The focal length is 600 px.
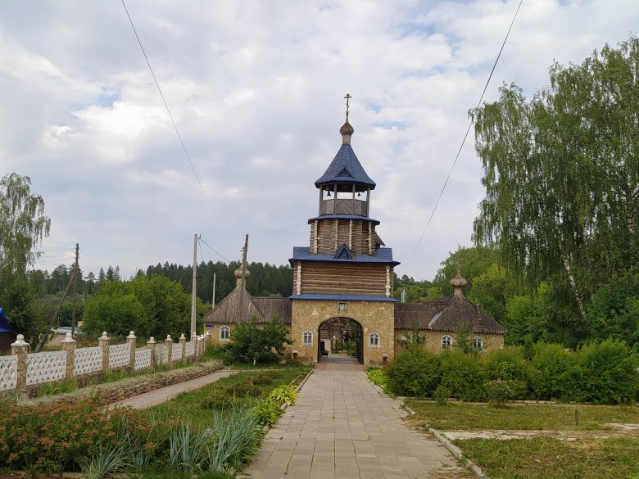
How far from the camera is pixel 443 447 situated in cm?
836

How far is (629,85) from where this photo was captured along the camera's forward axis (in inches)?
896

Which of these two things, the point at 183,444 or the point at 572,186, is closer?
the point at 183,444

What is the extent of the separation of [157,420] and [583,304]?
67.4 ft

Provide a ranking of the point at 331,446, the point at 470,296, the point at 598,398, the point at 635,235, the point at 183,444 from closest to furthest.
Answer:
the point at 183,444 < the point at 331,446 < the point at 598,398 < the point at 635,235 < the point at 470,296

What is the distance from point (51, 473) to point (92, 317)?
4145 centimetres

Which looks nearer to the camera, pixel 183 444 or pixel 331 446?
pixel 183 444

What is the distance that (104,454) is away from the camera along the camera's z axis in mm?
5739

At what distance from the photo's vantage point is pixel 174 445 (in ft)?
19.6

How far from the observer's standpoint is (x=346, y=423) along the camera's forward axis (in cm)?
1033

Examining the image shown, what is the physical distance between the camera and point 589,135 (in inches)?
899

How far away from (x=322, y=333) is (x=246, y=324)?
32314 mm

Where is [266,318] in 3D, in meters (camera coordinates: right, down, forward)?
(-3.00, 4.49, 33.52)

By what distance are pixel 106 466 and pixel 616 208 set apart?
21.8 m

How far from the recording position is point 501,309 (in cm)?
5403

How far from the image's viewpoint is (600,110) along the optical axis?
75.5 feet

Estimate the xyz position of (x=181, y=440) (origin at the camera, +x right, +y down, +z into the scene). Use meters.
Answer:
(-1.42, 2.07, 6.08)

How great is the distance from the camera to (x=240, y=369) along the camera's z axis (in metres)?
26.0

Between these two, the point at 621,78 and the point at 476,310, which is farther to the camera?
the point at 476,310

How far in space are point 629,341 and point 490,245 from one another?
6.70 metres

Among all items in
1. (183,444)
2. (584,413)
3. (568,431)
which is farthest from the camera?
(584,413)

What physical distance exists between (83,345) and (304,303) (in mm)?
11141

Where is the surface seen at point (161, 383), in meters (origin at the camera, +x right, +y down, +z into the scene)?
(-4.67, 4.27, 17.47)
